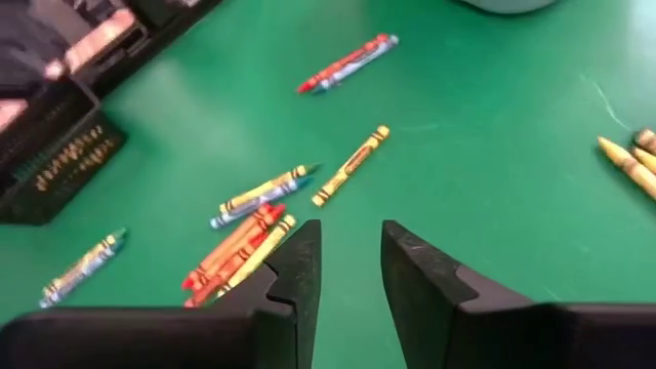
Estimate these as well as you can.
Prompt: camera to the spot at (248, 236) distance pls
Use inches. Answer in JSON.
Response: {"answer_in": 10}

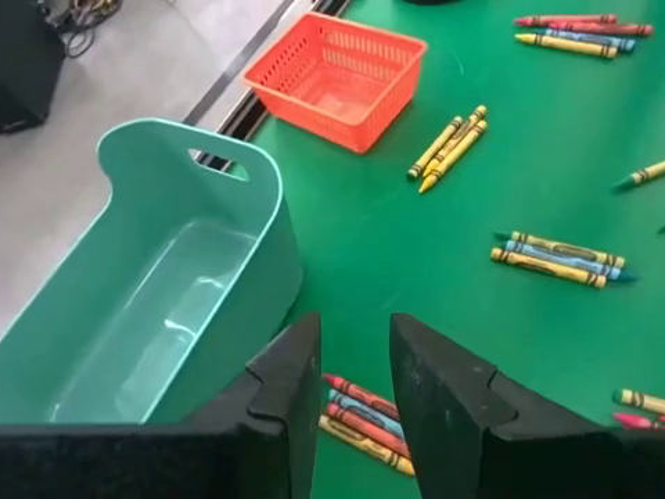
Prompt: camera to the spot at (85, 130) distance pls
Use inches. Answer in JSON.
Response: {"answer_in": 79}

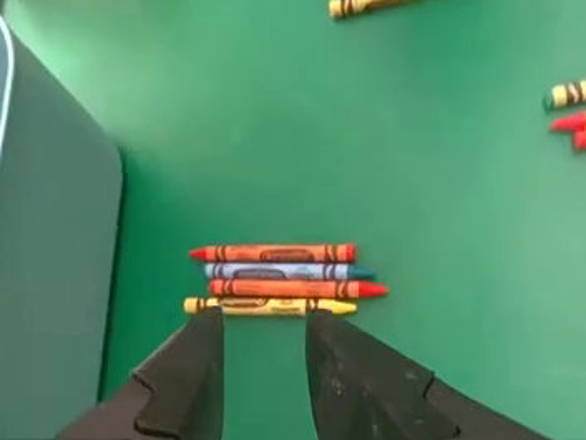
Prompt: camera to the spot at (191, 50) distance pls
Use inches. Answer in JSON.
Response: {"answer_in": 13}

